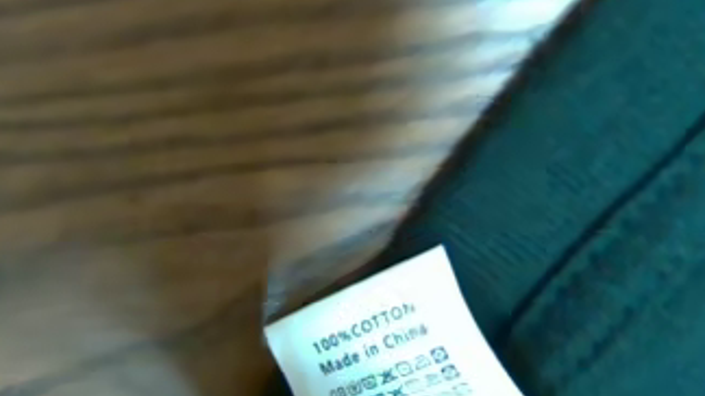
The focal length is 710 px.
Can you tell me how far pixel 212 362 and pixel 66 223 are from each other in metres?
0.026

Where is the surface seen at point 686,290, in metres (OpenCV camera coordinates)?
(0.038, 0.011, 0.085)

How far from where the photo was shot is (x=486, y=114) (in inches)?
3.13

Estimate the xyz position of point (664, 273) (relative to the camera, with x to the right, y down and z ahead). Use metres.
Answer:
(0.035, 0.009, 0.084)

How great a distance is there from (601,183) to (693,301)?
1.9 cm

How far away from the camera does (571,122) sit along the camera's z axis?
7.8cm

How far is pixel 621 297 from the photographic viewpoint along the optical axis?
85 millimetres

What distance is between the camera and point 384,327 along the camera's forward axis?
0.277 ft

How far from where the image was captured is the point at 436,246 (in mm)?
82

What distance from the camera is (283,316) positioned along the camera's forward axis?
0.293 ft

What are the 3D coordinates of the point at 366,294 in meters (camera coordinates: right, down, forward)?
(0.001, 0.011, 0.084)

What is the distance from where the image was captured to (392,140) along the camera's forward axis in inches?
3.15

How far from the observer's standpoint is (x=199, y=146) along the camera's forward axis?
3.12 inches

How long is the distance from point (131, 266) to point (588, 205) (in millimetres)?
54

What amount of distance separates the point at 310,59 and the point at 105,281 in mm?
38

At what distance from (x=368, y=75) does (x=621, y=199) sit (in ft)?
0.102

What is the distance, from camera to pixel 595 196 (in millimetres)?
82
